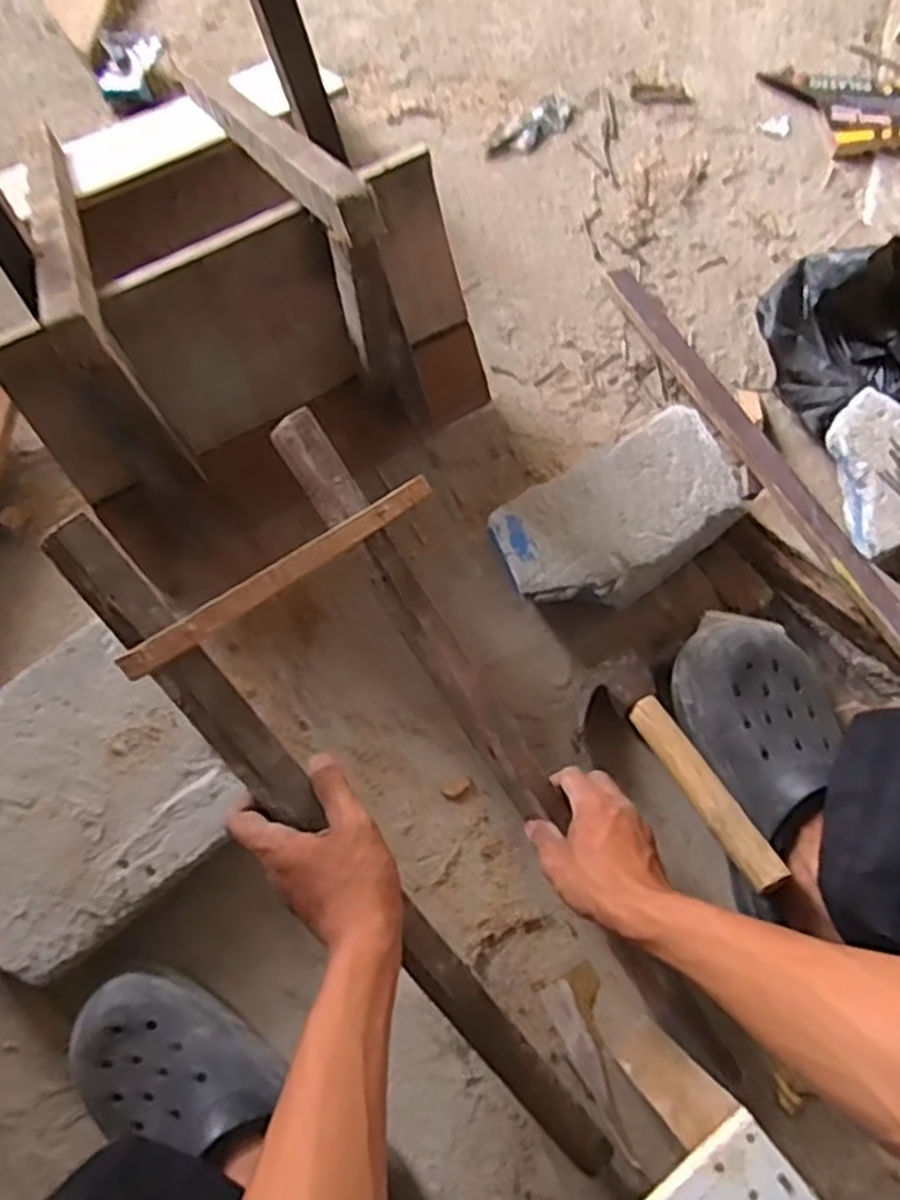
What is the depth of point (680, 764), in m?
0.64
